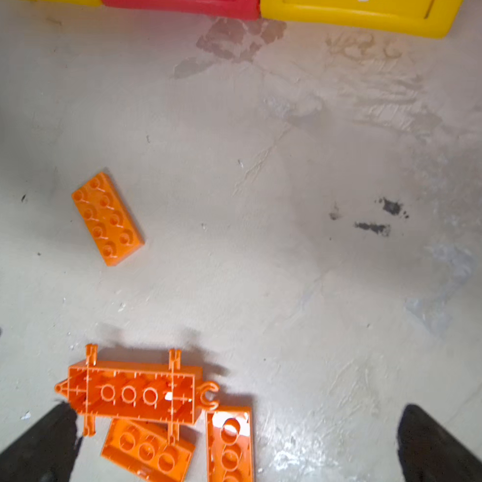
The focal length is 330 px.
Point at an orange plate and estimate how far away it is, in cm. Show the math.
Location: (231, 478)
Edge pixels: (208, 461), (253, 460)
Span in pixels = sqrt((253 - 208)**2 + (461 - 460)**2) = 45 px
Real span ~ 3.2 cm
Distance from the camera = focal length * real span / span in pixels = 330 * 3.2 / 45 = 23.5 cm
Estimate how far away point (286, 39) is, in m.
0.250
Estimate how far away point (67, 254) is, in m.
0.270
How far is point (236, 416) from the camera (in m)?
0.230
